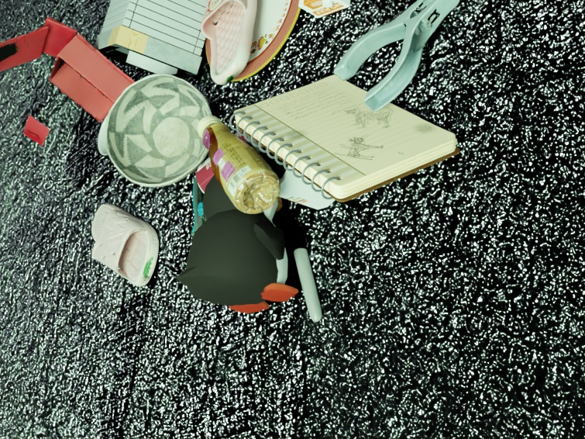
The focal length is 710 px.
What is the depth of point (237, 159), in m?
0.827
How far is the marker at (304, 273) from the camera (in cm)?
87.0
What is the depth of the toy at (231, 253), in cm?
89.9
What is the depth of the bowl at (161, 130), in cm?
113.0
